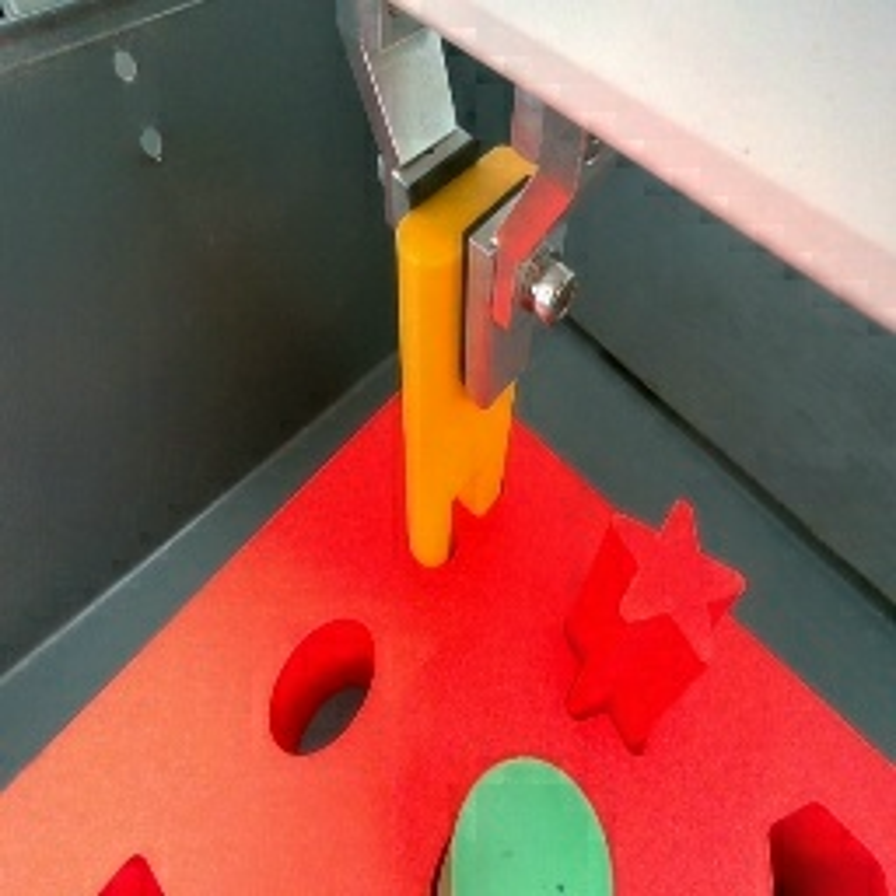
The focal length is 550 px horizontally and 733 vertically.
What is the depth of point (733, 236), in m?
0.277
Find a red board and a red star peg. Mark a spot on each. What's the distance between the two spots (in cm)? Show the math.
Red board: pixel (180, 764), depth ≈ 15.6 cm
Red star peg: pixel (638, 631), depth ≈ 14.5 cm
Difference in the image plane ≈ 13.2 cm
Depth difference = 15.6 - 14.5 = 1.1 cm
Distance = √(difference in the image plane² + depth difference²) = √(13.2² + 1.1²) = 13.2 cm
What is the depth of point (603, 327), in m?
0.313
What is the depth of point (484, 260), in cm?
11.9
